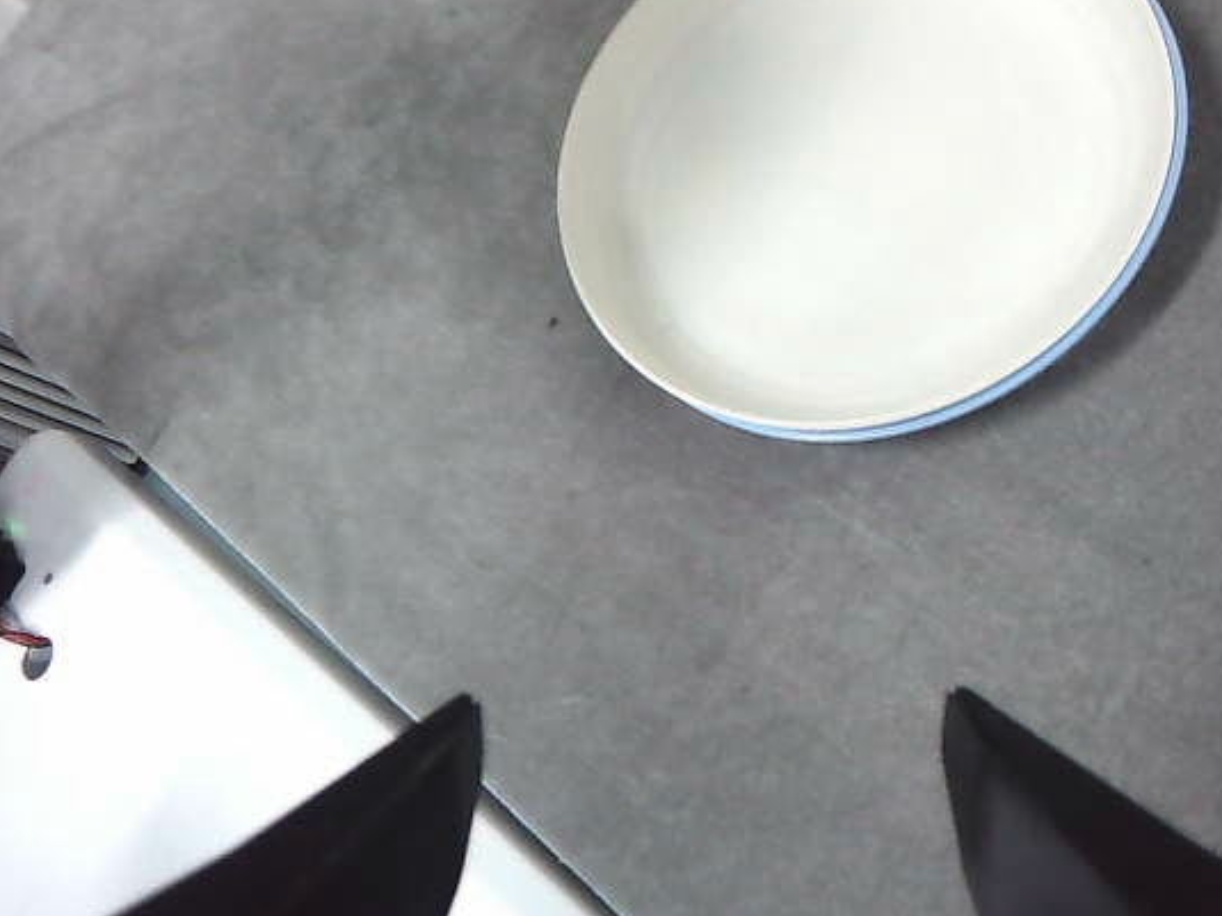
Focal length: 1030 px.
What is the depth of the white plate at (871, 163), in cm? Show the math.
Actual size ≈ 20.7 cm
Opposite edges: (558, 188), (1177, 188)
Size in the image = 1177 - 558 = 619 px
Distance = focal length · actual size / size in the image = 1030 · 20.7 / 619 = 34.4 cm
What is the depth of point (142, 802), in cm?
41.3
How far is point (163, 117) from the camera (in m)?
0.549
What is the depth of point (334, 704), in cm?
39.1
